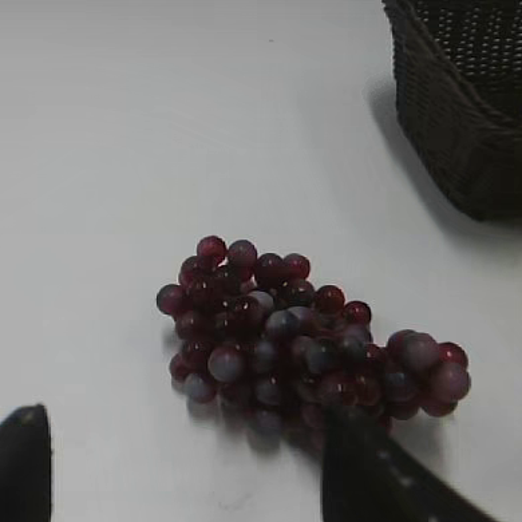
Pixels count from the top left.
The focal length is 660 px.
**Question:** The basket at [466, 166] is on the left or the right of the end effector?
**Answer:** Right.

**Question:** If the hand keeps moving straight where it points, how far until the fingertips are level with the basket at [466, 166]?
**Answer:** 33.8 cm.

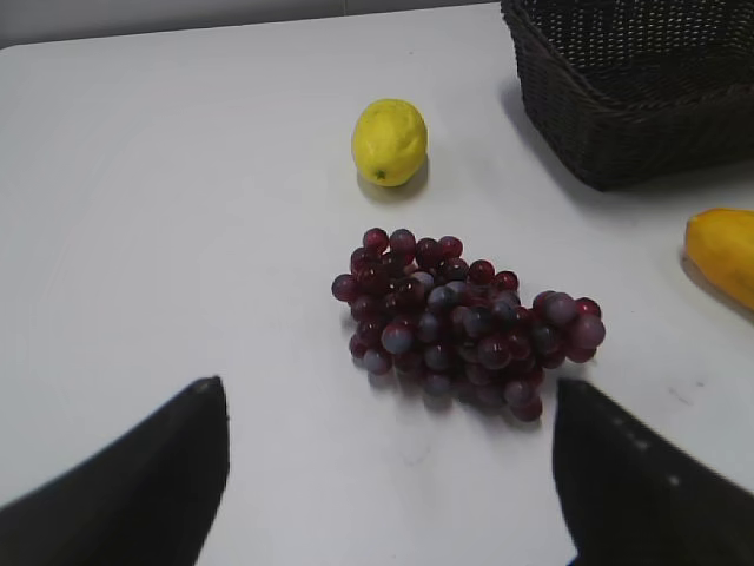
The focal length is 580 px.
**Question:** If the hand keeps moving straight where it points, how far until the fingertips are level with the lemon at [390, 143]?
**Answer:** 35.2 cm.

